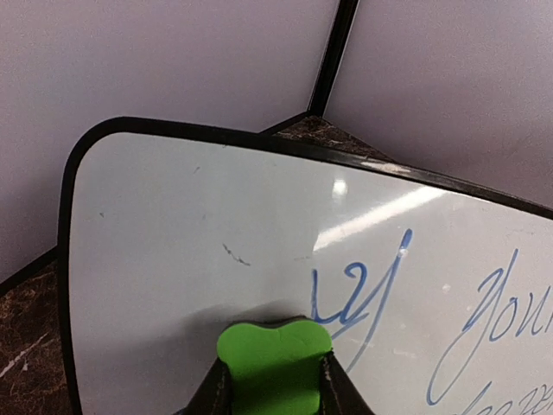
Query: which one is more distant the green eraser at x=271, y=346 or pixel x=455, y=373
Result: Pixel x=455, y=373
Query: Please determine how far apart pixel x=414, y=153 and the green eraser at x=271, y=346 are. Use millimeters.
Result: 656 mm
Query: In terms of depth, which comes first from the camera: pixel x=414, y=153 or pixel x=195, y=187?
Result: Pixel x=195, y=187
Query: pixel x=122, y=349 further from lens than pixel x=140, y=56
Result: Nope
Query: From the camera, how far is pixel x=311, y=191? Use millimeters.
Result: 100 mm
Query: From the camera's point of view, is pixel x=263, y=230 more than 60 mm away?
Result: Yep
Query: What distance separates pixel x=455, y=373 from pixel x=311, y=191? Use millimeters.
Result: 116 mm
